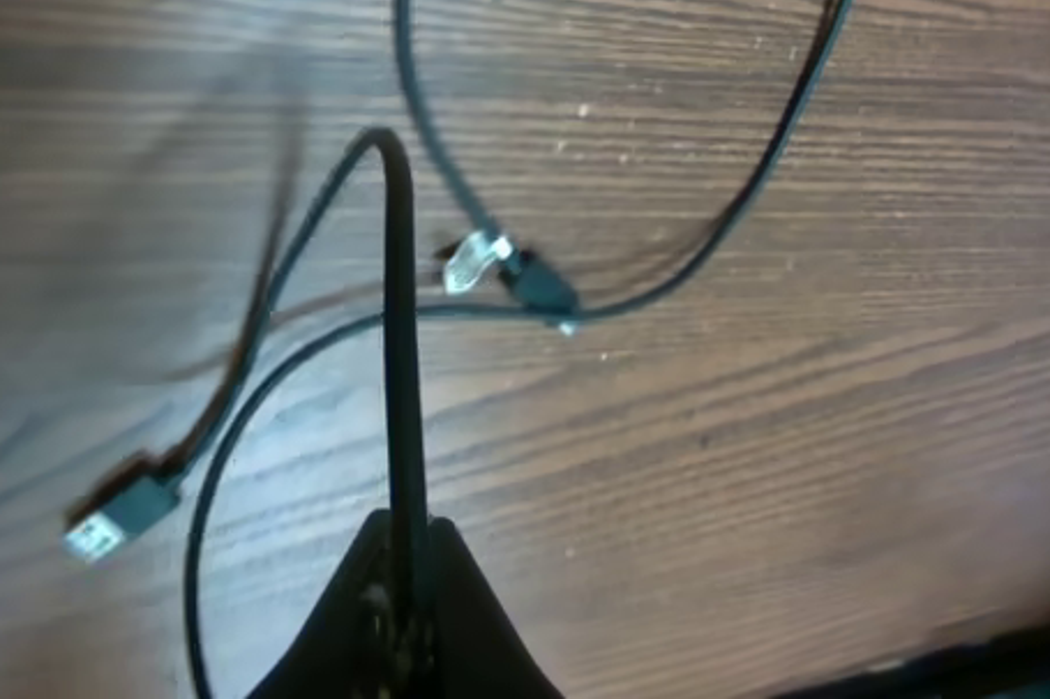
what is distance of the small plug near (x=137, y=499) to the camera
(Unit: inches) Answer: 8.0in
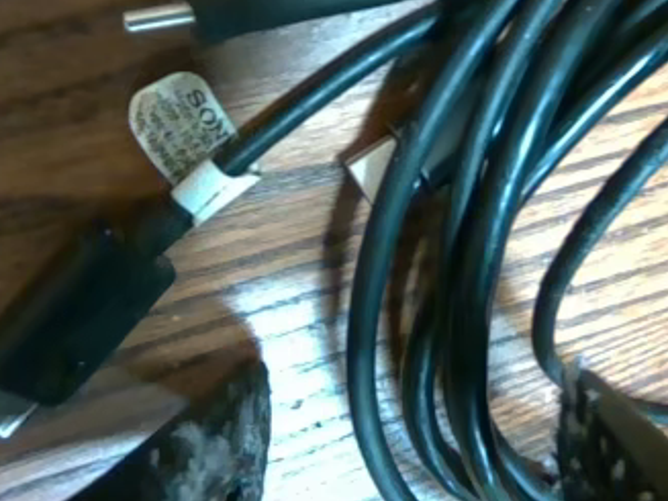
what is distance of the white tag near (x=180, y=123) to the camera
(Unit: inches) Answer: 3.1in
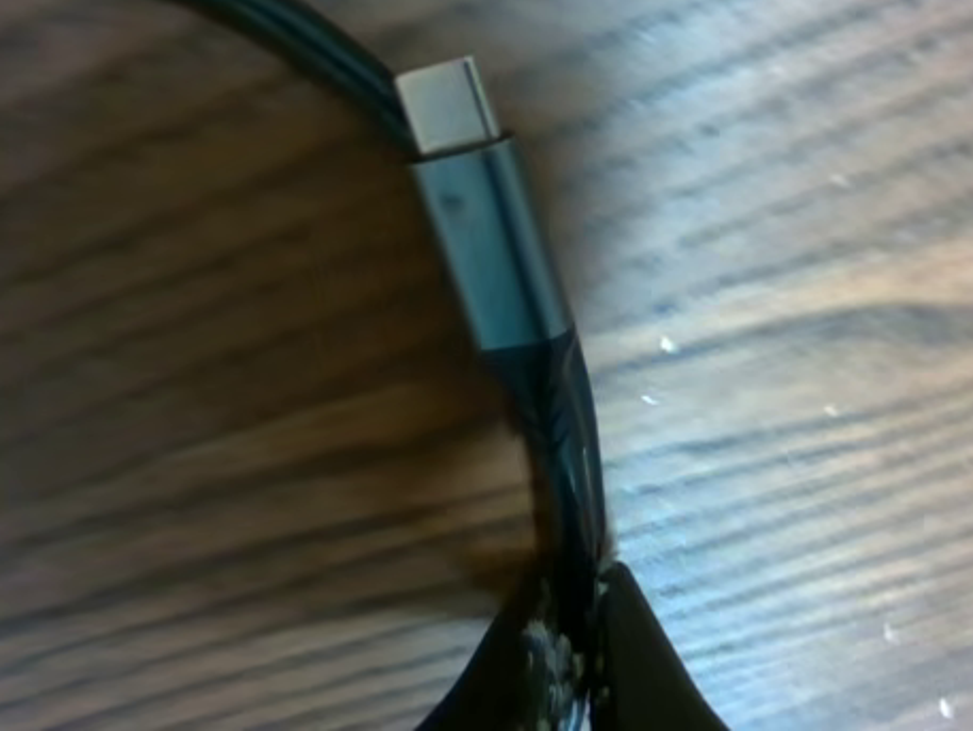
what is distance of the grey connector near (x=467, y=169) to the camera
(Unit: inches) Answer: 2.9in
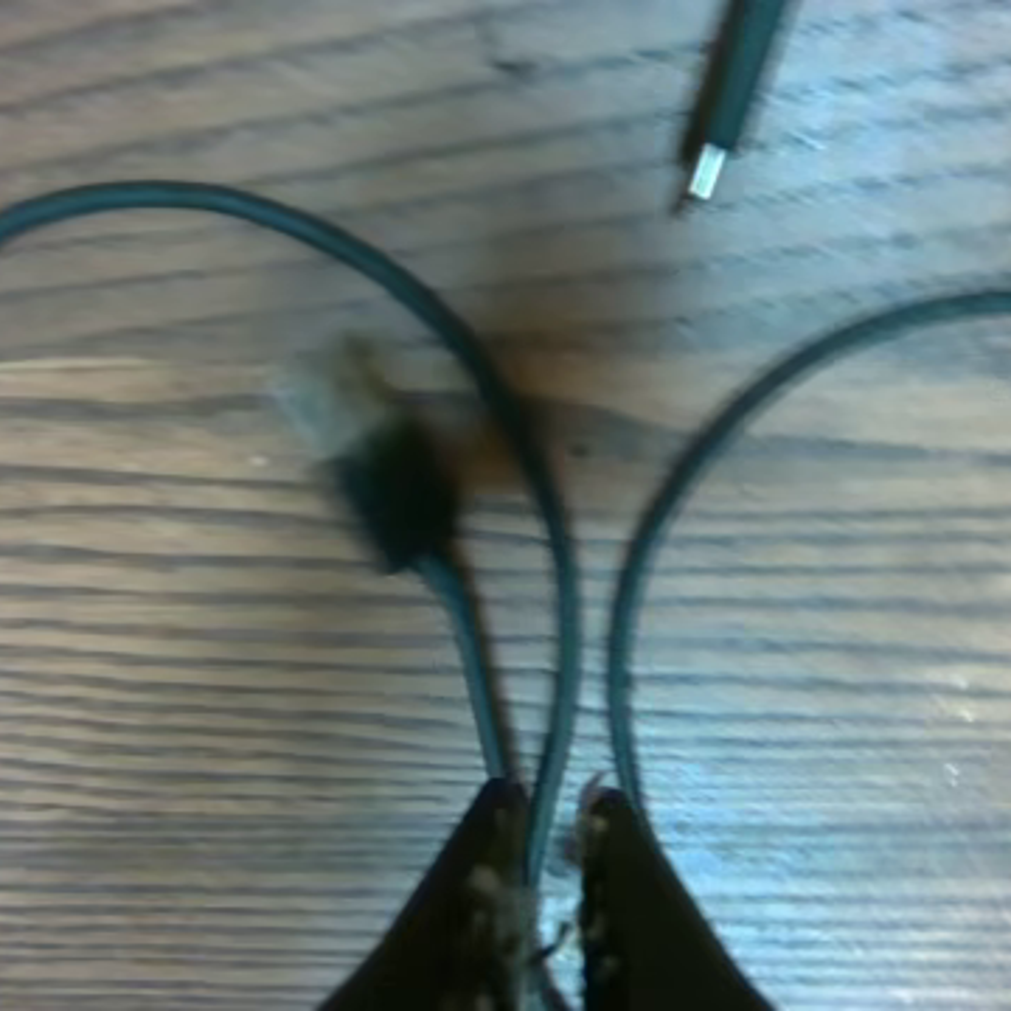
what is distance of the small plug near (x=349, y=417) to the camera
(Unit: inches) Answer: 5.1in
